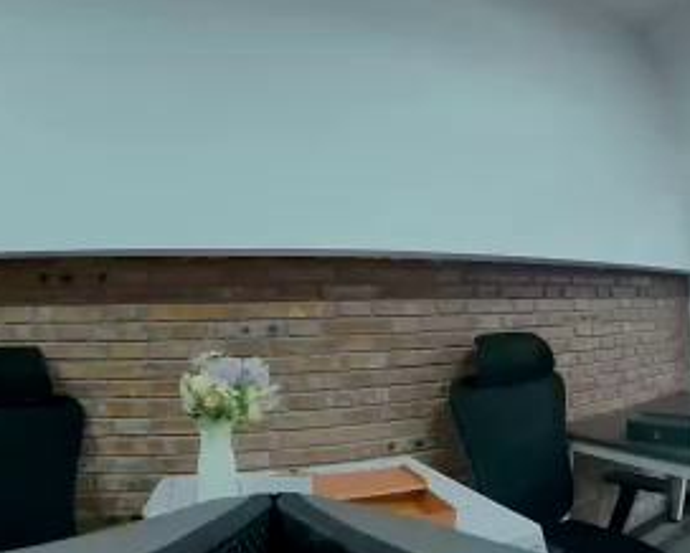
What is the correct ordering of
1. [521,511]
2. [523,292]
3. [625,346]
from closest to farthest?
[521,511]
[523,292]
[625,346]

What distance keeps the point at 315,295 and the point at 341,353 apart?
0.209m

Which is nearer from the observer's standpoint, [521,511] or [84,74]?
[84,74]

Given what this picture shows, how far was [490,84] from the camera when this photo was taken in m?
1.530

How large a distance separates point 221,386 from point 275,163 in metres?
0.712

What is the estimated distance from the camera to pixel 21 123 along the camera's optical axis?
35.70 inches

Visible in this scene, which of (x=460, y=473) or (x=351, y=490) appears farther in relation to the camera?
(x=460, y=473)

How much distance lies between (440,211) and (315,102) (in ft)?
1.807

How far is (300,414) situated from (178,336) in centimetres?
45.8

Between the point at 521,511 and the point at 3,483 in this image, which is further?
the point at 521,511

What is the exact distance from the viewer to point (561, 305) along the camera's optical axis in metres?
1.601

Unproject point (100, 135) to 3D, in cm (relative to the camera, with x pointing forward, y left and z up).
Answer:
(98.5, 72.5, 44.8)

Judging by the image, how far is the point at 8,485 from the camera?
697mm

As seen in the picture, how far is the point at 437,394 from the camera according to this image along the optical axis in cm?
132.4

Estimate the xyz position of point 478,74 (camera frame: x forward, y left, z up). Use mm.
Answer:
(1519, -572, 834)

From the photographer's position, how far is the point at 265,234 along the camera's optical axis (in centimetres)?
109.2

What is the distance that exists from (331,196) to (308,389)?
61.1 centimetres

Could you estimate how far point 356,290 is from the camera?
51.18 inches

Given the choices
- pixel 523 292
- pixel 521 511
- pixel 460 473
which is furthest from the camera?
pixel 523 292

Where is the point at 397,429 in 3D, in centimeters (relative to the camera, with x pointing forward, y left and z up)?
(124.9, -18.7, -51.5)

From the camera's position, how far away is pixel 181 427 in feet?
3.373

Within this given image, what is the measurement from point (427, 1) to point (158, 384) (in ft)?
6.176

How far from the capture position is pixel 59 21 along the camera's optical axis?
1.003 metres
